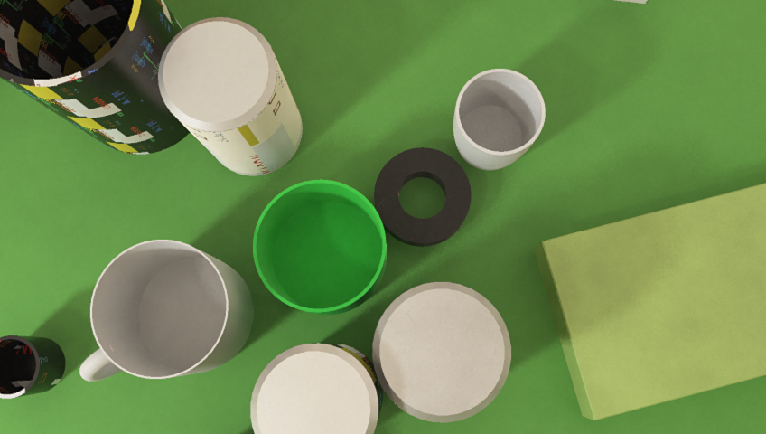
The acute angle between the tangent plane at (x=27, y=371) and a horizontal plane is 0°.
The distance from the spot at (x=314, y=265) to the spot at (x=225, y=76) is 15.5 centimetres.
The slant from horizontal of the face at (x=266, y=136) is 90°.
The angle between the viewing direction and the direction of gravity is 9°.
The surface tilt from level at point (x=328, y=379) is 0°.
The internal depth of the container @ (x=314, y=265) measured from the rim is 5.9 centimetres.
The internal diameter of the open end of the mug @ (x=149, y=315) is 7.7 centimetres.
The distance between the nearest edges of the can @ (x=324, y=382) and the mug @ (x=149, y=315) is 3.4 centimetres.
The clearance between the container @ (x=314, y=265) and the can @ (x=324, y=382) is 1.8 centimetres.
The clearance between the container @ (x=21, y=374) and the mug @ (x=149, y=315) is 3.2 centimetres.
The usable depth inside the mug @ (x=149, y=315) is 7.9 centimetres.
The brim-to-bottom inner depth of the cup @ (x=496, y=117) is 5.7 centimetres.
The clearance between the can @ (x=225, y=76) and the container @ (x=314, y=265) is 2.9 centimetres.
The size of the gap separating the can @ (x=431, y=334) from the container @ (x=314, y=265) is 1.7 centimetres.
